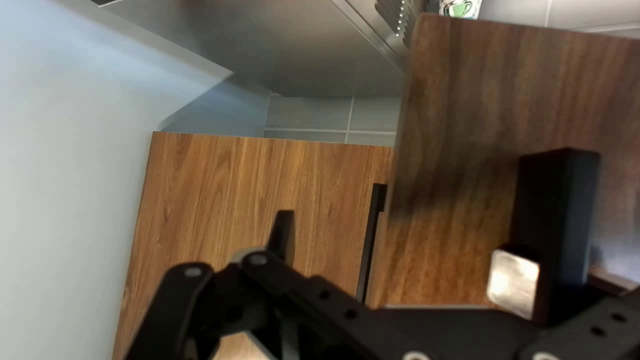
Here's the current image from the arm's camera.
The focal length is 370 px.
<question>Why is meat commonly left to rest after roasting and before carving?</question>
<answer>Resting allows the meat to retain more of its juices when it is carved.</answer>
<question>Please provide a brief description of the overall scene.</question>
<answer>The photo shows wood-grain cabinetry beside a pale wall, with a smooth metallic surface and light tiles towards the top. Parts of a black robotic gripper extend across the lower portion of the view. One wooden panel on the right is much closer to the camera than the other.</answer>
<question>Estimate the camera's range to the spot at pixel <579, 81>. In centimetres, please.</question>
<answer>12.2</answer>
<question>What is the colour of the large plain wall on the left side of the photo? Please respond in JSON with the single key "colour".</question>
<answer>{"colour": "light grey-blue"}</answer>
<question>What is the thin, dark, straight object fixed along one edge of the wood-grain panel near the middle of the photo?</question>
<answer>A cabinet handle.</answer>
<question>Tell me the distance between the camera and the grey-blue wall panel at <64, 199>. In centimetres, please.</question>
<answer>67.7</answer>
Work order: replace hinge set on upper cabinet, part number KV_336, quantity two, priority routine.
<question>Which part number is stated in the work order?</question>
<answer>The part number stated in the work order is KV_336.</answer>
